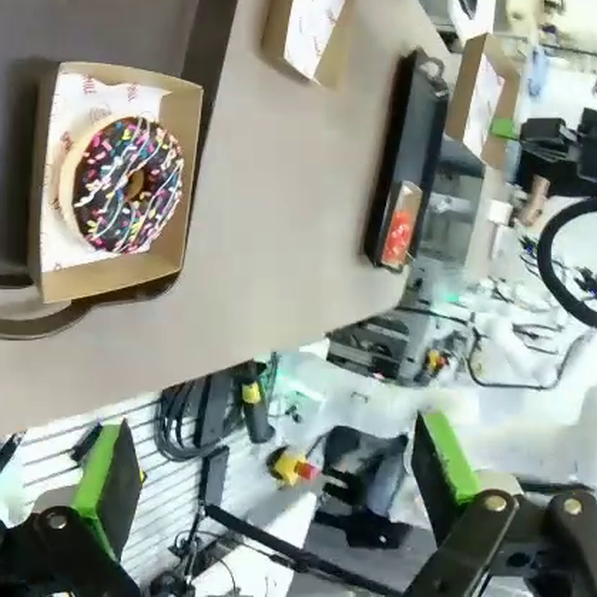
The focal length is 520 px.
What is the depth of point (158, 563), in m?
0.788
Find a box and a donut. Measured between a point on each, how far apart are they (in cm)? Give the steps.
Box: pixel (66, 272), depth ≈ 31.0 cm
Donut: pixel (126, 183), depth ≈ 31.6 cm
Gap across the image ≈ 6.9 cm
Depth gap = 31.6 - 31.0 = 0.6 cm
Distance = √(gap across the image² + depth gap²) = √(6.9² + 0.6²) = 6.9 cm
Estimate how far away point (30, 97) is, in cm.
28.1
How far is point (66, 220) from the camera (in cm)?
29.5
